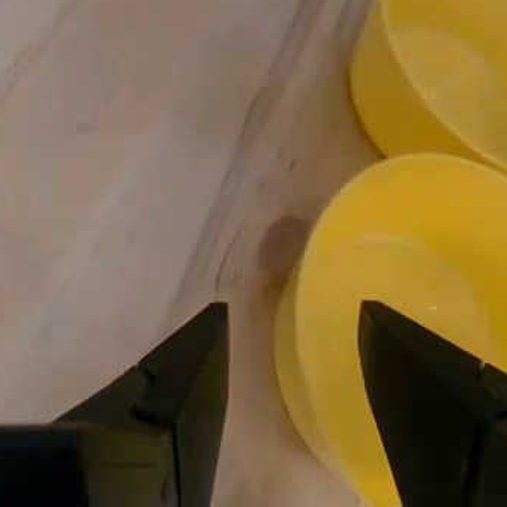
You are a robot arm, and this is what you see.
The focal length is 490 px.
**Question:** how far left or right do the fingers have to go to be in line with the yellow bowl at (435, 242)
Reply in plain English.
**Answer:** Probably 6 cm right.

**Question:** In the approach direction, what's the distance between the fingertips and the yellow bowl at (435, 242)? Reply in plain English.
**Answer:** 8 cm ahead.

